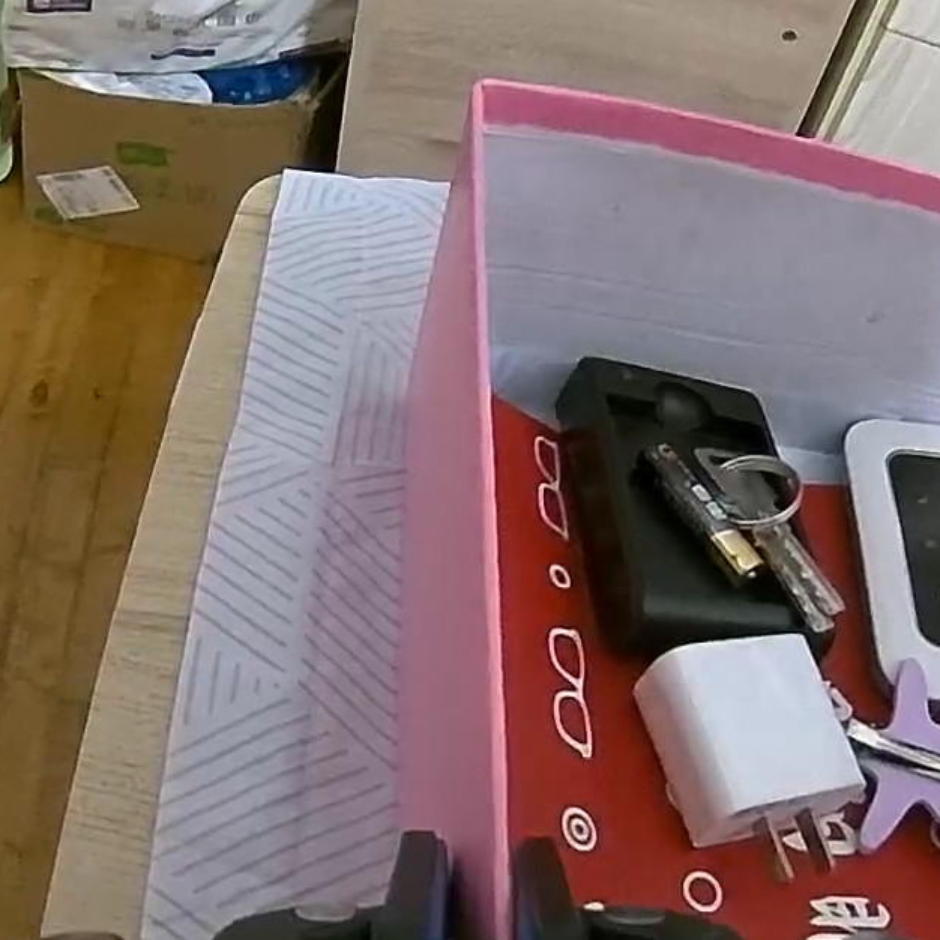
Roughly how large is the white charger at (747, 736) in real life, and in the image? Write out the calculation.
True size ≈ 4.6 cm
Edge pixels: (707, 641), (784, 824)
Size in pixels = √((784 - 707)² + (824 - 641)²) = 199 px
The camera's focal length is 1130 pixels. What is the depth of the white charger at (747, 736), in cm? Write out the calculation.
Distance = focal length · true size / size in pixels = 1130 · 4.6 / 199 = 26.1 cm
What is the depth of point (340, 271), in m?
0.35
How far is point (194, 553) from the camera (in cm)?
28.9
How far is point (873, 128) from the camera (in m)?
1.01
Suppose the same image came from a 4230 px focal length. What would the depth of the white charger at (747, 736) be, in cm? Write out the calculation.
Distance = focal length · true size / size in pixels = 4230 · 4.6 / 199 = 97.8 cm
